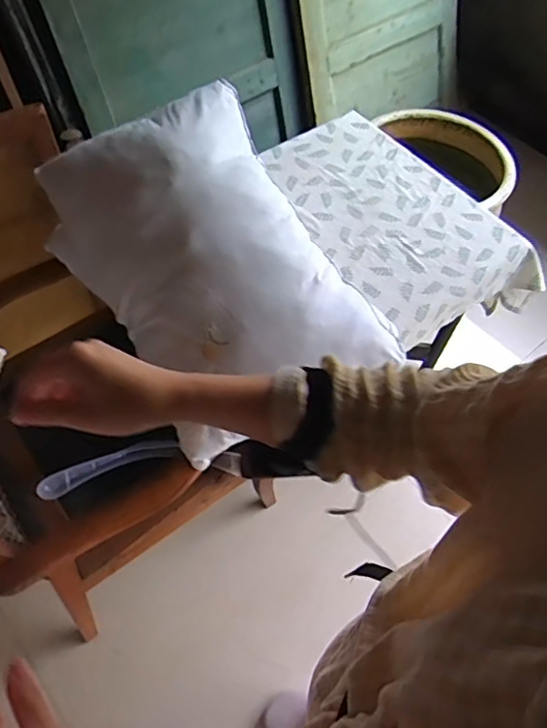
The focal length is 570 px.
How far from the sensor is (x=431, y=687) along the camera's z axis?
296 millimetres

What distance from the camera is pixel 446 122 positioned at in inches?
75.92

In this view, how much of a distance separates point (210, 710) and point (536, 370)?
4.318ft

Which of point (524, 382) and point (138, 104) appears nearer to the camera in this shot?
point (524, 382)

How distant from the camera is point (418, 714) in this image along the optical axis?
0.989 ft

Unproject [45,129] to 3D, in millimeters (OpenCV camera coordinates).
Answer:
(-489, -505, 1235)

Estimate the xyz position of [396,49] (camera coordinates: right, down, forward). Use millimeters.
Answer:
(433, -1108, 2042)

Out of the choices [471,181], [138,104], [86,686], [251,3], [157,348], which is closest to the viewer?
[157,348]

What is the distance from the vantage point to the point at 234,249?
3.192 ft

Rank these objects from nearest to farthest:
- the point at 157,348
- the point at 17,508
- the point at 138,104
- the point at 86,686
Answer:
the point at 157,348 < the point at 17,508 < the point at 86,686 < the point at 138,104

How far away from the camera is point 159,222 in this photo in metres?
1.01

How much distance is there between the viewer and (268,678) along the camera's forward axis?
4.474 ft

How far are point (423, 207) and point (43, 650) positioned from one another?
1355 millimetres

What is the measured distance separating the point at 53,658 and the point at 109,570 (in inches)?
14.79

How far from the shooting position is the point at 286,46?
176.7 centimetres

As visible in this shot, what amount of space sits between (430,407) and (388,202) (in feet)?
3.57

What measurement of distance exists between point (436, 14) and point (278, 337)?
182.8cm

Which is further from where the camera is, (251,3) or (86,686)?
(251,3)

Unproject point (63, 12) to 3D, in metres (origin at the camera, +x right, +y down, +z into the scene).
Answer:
(-0.478, -0.801, 1.312)

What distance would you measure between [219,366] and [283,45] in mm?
1268

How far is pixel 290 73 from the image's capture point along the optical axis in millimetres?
1803

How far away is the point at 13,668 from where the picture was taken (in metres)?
0.37

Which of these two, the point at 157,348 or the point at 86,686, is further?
the point at 86,686
